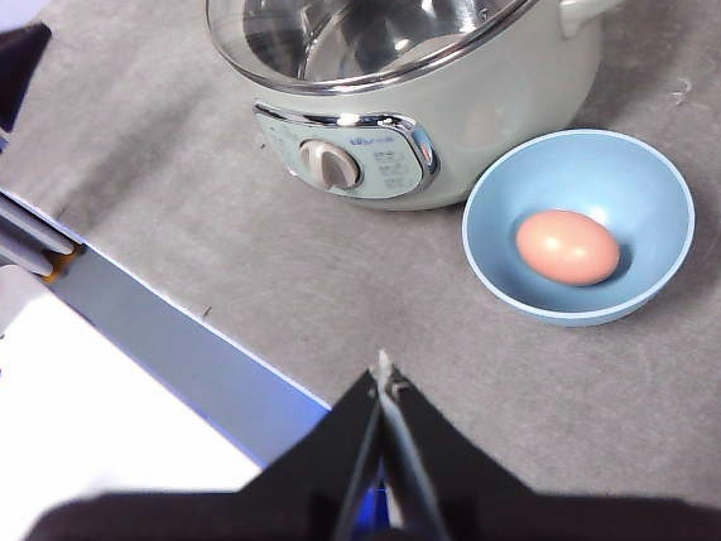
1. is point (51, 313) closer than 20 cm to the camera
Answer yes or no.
No
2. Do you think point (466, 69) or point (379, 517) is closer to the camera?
Point (379, 517)
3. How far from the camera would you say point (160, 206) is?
Around 50.6 cm
